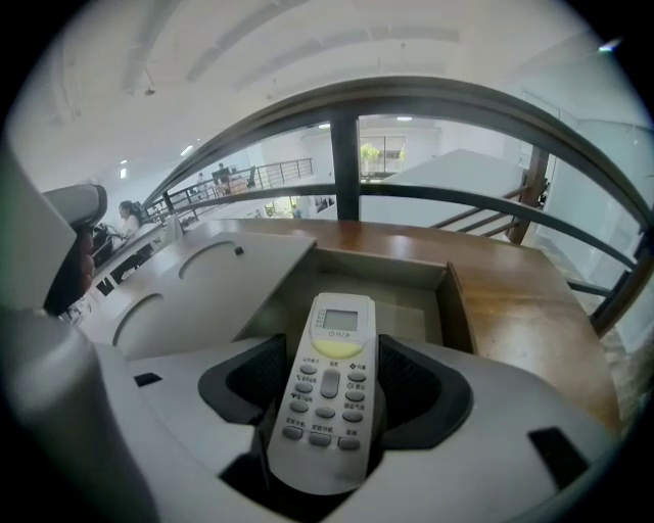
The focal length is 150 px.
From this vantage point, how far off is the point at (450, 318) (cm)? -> That's 10.9 centimeters.
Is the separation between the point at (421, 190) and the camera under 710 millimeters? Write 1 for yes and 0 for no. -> 1
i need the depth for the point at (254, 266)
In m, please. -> I'd say 0.142 meters.
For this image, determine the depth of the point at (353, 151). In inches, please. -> It's 11.7 inches away.
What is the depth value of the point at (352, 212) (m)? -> 0.388 meters from the camera.
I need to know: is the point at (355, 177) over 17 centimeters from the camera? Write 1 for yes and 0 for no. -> 1
